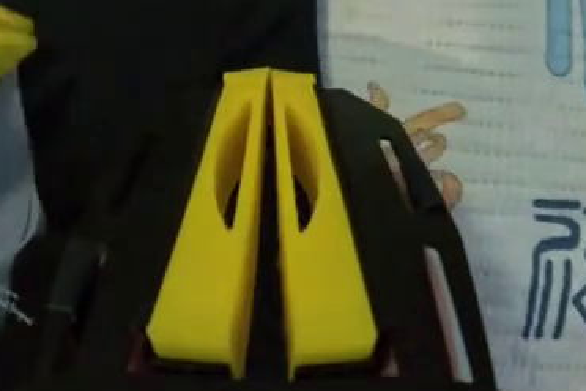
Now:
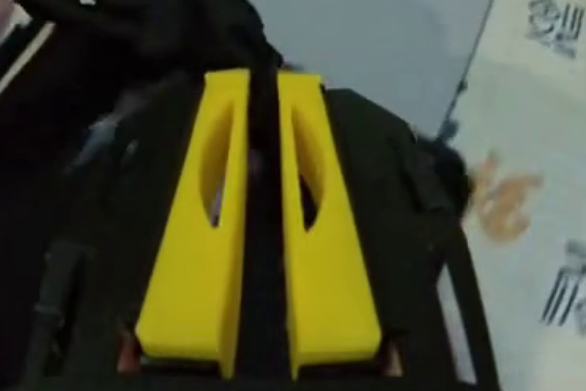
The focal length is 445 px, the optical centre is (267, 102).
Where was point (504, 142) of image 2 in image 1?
[396, 50]
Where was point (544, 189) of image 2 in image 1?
[473, 114]
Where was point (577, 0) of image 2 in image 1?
out of view
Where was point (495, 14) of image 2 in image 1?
out of view
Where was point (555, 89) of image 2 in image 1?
out of view
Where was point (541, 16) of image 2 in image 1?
out of view
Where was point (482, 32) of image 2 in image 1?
out of view
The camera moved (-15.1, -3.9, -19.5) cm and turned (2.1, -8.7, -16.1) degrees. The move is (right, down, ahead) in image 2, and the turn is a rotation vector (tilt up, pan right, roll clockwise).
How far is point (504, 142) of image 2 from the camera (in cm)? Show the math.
In image 1: (396, 50)
Lens distortion: too large to triangulate
Depth ≈ 52.2 cm
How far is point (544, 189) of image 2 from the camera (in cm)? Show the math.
In image 1: (473, 114)
Lens distortion: too large to triangulate
Depth ≈ 47.8 cm
